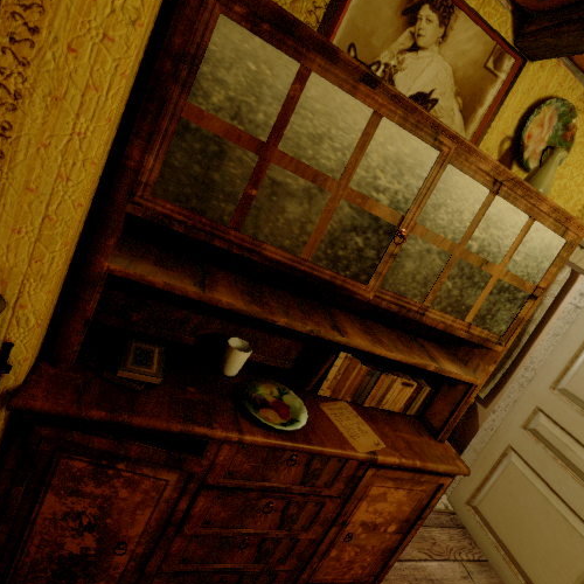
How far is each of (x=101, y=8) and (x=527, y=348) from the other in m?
4.25

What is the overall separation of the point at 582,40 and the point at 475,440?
2.83 m

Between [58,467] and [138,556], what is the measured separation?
17.9 inches

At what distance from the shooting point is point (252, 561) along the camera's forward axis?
67.9 inches

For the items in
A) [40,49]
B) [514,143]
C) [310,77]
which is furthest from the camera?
[514,143]

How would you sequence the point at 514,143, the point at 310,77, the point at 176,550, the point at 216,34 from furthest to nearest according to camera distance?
the point at 514,143, the point at 176,550, the point at 310,77, the point at 216,34

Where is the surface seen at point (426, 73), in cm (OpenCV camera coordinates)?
(60, -97, 156)

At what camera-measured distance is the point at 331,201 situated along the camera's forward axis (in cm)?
119

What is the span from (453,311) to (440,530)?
213 cm

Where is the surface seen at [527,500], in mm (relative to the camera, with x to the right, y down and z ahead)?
(1643, 1440, 2588)

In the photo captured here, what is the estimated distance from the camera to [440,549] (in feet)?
8.72

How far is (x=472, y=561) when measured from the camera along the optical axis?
269 cm

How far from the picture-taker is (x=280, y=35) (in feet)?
3.21

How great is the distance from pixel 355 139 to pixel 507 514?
2.91 metres

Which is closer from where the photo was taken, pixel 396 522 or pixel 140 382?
pixel 140 382

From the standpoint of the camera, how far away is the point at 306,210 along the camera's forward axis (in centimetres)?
119

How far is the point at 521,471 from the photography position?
2.67m

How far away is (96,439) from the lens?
1.18m

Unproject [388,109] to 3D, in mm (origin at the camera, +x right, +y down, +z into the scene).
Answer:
(298, -564, 1102)

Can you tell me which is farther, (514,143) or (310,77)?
(514,143)

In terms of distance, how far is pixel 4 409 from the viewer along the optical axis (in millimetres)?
1148

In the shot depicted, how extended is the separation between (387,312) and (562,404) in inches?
64.6

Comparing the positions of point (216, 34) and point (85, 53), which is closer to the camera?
point (85, 53)
